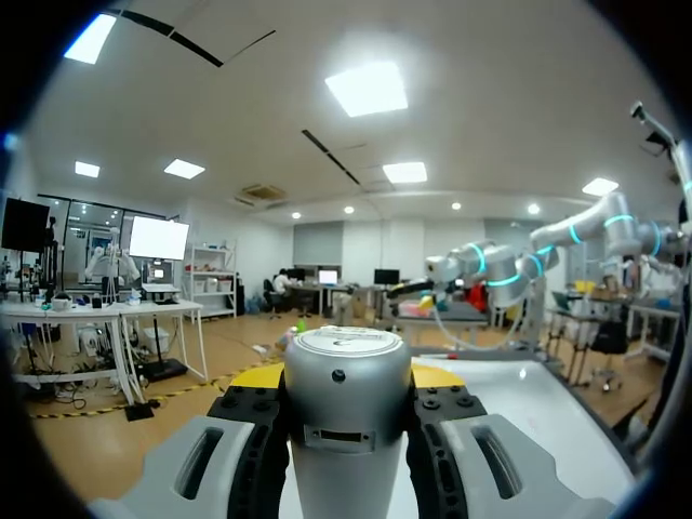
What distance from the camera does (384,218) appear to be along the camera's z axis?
542.0cm

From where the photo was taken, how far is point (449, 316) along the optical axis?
1657mm

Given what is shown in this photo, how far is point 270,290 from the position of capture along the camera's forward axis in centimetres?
563.8

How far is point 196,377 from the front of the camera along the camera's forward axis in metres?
1.64

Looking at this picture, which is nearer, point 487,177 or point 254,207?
point 487,177

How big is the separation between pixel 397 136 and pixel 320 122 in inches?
35.36

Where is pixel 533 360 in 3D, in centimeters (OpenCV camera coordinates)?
(64.2, 32.9, 56.7)

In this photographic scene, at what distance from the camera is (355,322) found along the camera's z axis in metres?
4.03

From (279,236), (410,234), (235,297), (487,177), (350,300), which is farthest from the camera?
(279,236)

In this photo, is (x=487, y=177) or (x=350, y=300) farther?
(x=350, y=300)

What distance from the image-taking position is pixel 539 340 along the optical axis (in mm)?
1717

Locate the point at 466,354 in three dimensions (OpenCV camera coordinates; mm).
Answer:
(434, 327, 742)

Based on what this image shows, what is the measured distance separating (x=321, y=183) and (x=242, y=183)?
145.1cm

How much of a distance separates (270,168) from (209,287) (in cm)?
267.9

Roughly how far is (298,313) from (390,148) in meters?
4.38

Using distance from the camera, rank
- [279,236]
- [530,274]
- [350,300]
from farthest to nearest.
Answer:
[279,236]
[350,300]
[530,274]

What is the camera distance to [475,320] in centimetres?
147.8

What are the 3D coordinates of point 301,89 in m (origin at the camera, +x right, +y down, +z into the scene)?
(-0.450, -1.600, 1.562)

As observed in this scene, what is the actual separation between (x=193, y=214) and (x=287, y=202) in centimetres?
212.0

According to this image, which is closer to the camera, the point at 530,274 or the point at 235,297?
the point at 530,274

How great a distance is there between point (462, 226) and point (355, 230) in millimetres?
2606

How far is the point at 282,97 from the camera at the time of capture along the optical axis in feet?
5.42

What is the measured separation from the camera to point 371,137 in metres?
2.38
